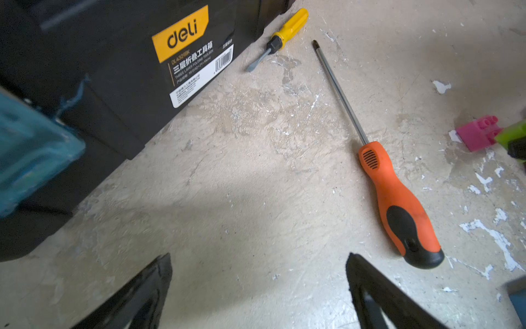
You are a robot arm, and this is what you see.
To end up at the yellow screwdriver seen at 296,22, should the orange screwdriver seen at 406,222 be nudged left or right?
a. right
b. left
b
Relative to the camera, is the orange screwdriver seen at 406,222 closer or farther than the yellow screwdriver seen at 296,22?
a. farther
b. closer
b
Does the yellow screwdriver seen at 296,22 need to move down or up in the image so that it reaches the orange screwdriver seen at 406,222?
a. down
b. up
a
